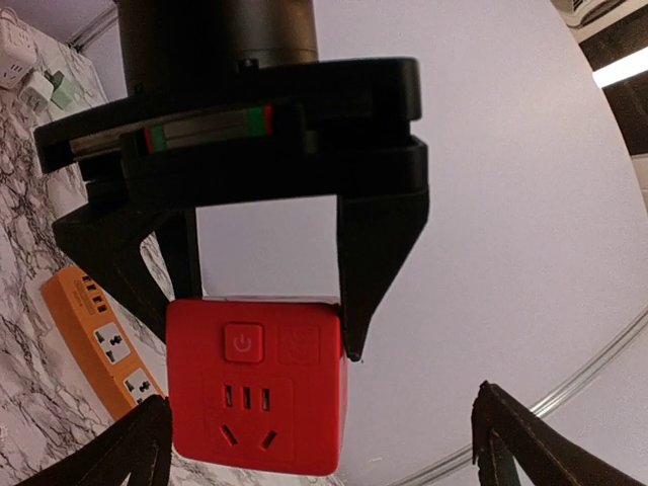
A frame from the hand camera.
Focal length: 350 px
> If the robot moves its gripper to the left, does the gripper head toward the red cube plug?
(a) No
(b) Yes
(b) Yes
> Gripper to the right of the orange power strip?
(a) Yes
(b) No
(a) Yes
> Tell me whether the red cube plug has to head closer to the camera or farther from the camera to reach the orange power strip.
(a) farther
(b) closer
(a) farther
